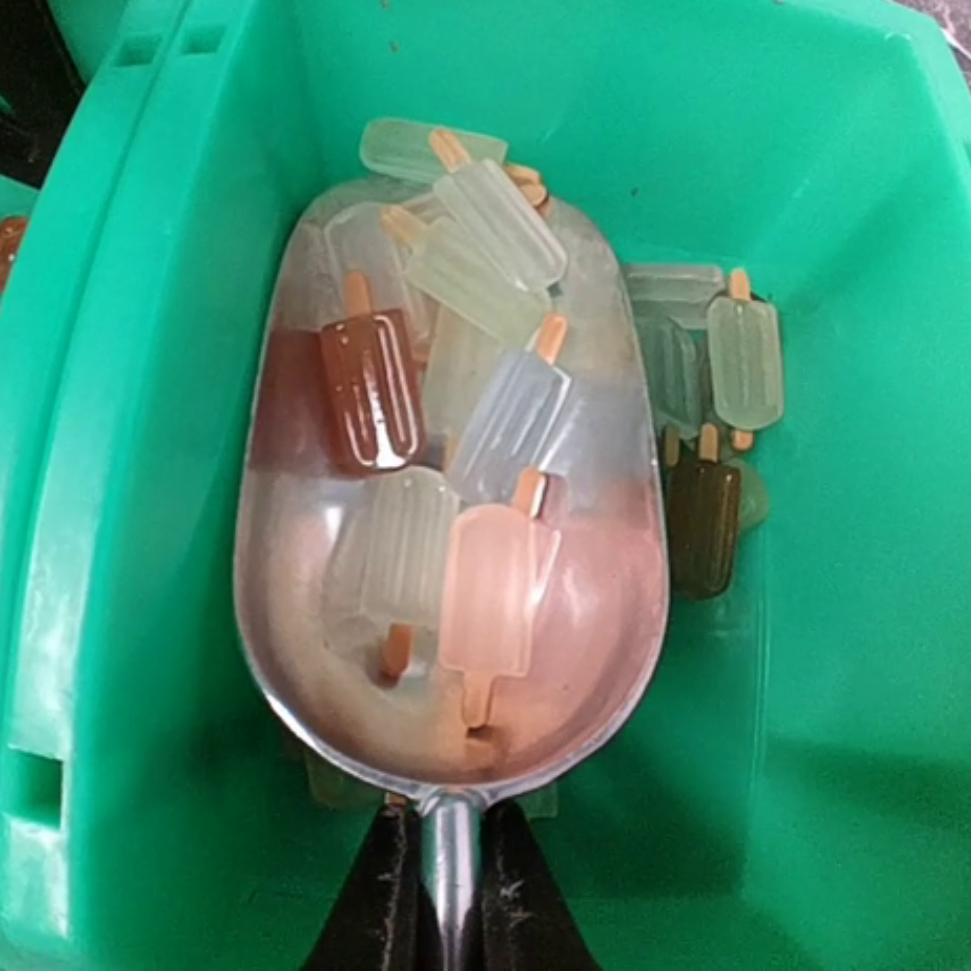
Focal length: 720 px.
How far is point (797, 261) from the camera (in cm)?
13.5
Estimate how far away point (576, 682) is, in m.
0.103
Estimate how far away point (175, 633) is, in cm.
8.1
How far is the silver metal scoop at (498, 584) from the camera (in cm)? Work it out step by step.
Physical size ≈ 6.6 cm
Opposite edges: (236, 552), (668, 605)
Apparent size = √((668 - 236)² + (605 - 552)²) = 435 px
Depth = focal length · physical size / apparent size = 720 · 6.6 / 435 = 10.9 cm
